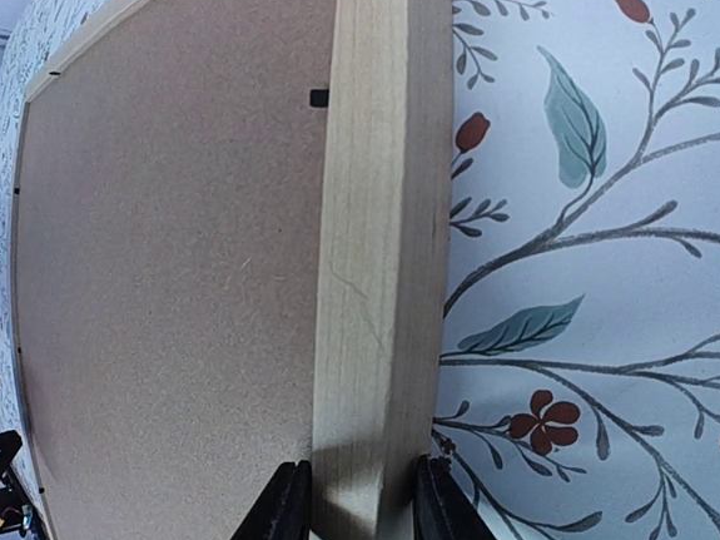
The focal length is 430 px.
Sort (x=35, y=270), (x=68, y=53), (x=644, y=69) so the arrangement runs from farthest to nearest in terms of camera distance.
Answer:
(x=35, y=270), (x=68, y=53), (x=644, y=69)

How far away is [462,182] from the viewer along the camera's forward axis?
0.095 meters

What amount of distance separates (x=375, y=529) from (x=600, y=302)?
0.068 metres

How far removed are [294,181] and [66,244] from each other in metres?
0.169

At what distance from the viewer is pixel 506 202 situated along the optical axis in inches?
3.54

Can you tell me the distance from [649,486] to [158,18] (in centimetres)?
23.2

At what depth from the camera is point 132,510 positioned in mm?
180

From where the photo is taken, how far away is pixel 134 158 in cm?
15.4

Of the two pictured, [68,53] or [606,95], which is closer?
[606,95]

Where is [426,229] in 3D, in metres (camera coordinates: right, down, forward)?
(0.014, -0.008, 0.087)

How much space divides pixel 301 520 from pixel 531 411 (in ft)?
0.187

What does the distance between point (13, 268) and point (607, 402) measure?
15.17 inches

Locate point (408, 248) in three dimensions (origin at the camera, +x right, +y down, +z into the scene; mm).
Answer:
(9, -4, 82)

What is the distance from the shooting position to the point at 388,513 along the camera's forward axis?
8.4 cm

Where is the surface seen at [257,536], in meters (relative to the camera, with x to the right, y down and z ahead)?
(-0.017, 0.046, 0.062)

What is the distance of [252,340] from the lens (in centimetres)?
12.1

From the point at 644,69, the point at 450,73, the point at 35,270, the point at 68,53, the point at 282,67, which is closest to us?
the point at 644,69

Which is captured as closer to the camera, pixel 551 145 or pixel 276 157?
pixel 551 145

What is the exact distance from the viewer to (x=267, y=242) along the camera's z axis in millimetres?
116

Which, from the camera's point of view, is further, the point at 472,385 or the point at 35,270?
the point at 35,270

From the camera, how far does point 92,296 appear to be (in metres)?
0.180

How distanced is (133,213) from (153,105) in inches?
1.74

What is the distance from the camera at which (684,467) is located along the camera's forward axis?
0.067 meters
